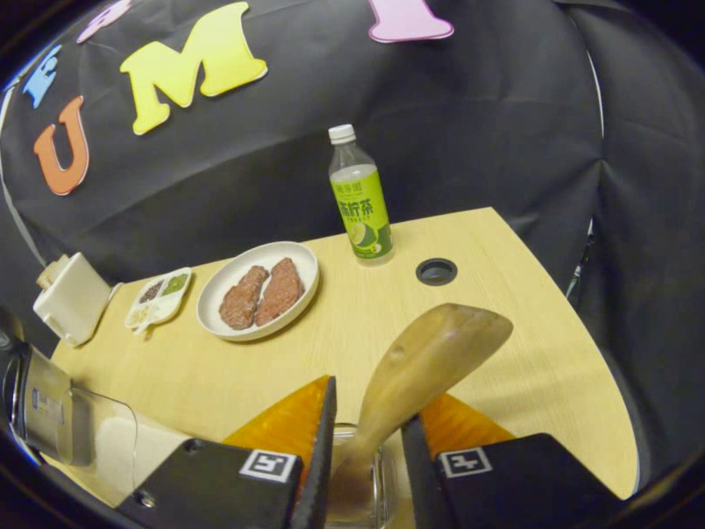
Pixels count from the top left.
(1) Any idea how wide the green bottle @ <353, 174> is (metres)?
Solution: approximately 0.059 metres
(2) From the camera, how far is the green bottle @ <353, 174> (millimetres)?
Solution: approximately 327 millimetres
